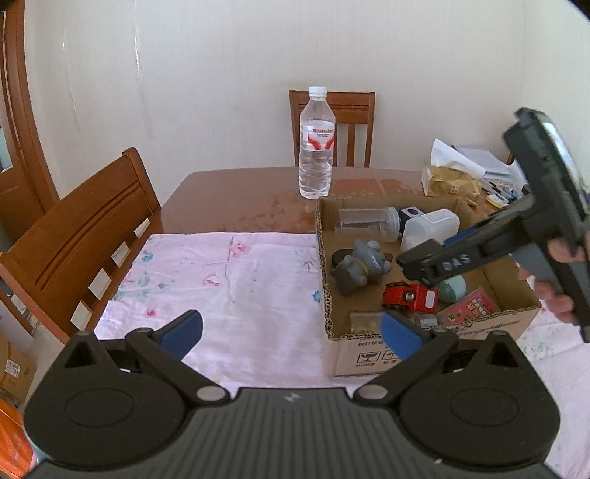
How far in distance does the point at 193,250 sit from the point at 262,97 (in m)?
0.979

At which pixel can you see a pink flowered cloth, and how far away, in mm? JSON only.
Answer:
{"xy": [229, 287], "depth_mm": 354}

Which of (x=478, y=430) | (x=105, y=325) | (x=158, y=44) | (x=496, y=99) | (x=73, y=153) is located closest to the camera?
(x=478, y=430)

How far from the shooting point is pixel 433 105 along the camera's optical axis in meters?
1.098

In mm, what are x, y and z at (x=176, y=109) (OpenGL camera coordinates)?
(-560, 670, -1126)

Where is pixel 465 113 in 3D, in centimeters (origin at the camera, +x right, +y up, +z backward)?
(91.0, 70.3, -109.7)

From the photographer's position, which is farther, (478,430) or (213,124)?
(213,124)

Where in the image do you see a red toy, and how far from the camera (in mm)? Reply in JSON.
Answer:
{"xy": [409, 297], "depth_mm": 258}

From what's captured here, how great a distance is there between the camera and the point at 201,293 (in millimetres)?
348

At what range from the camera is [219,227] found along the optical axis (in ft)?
1.562

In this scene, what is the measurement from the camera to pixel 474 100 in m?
1.044

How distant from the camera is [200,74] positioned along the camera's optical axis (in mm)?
1027

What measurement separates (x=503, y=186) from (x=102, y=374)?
0.848 m

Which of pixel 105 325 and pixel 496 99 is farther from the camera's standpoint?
pixel 496 99

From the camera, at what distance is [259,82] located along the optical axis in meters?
1.067

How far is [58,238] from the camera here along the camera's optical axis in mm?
330

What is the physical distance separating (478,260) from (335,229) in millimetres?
259

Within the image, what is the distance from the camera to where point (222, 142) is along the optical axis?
1240 millimetres

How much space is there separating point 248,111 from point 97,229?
0.958 metres
